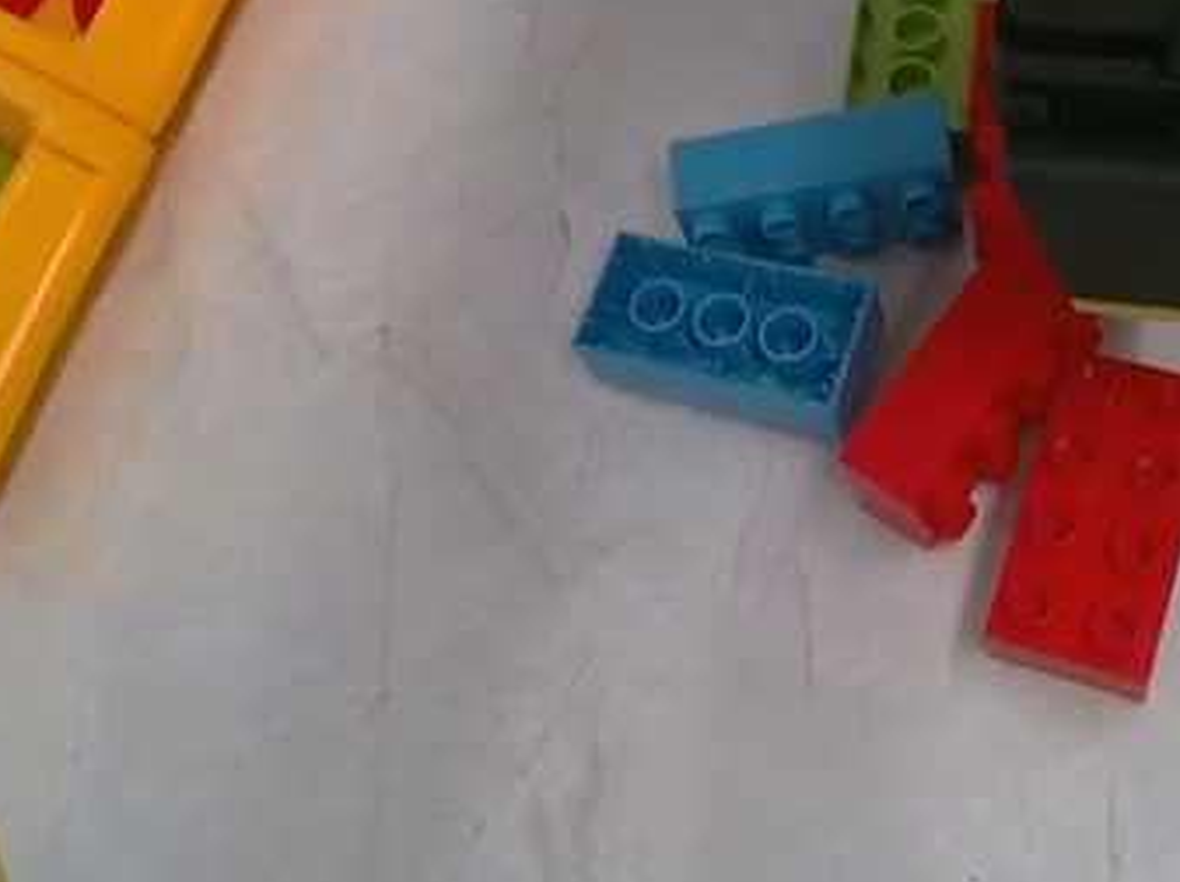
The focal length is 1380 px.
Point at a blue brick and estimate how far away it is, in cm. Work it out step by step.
Position in the image: (726, 334)
Endpoints: (592, 299), (871, 368)
Span in pixels = √((871 - 592)² + (368 - 299)²) = 287 px
Physical span ≈ 6.7 cm
Distance from the camera = focal length · physical span / span in pixels = 1380 · 6.7 / 287 = 32.2 cm
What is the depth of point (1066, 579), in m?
0.27
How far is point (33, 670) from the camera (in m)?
0.34
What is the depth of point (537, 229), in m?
0.36
